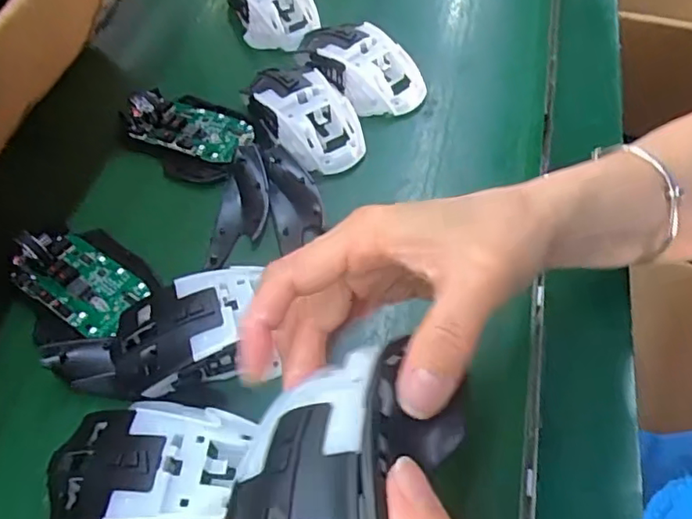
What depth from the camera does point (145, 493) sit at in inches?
10.11

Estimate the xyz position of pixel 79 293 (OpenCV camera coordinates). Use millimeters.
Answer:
(-161, 21, 352)

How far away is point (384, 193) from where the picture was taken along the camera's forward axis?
1.299 ft

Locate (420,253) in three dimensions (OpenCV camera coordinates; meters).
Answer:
(0.028, -0.002, 0.222)

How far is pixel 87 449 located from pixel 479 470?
19.5cm

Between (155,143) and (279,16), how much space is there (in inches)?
6.37

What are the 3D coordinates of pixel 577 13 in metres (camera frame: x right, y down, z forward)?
(0.209, -0.222, 0.526)

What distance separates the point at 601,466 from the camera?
11.28 inches

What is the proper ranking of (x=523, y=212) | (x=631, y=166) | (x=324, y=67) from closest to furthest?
(x=523, y=212) < (x=631, y=166) < (x=324, y=67)

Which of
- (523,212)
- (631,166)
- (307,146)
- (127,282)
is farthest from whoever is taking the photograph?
(307,146)

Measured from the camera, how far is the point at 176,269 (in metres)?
0.37

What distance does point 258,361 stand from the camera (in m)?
0.22

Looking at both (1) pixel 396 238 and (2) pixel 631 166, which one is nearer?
(1) pixel 396 238

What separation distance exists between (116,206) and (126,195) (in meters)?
0.01

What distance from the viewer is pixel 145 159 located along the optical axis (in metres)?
0.43

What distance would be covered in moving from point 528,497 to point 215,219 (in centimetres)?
24.9

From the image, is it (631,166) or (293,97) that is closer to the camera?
(631,166)

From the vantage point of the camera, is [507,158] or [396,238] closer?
[396,238]

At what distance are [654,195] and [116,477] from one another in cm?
28.1

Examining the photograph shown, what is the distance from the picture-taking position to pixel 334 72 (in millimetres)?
447

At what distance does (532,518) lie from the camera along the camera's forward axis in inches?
11.06

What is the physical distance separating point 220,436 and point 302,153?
0.20m

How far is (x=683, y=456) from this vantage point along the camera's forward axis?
0.40 m
